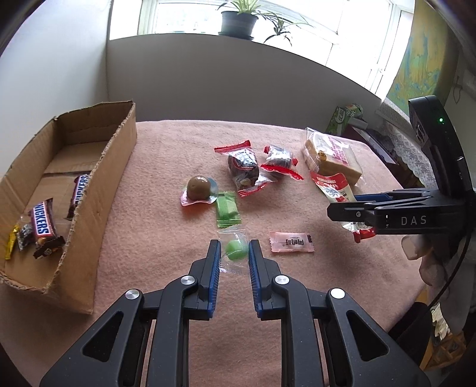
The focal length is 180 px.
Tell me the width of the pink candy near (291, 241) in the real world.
1.9 centimeters
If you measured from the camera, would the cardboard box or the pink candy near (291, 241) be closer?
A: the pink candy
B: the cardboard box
B
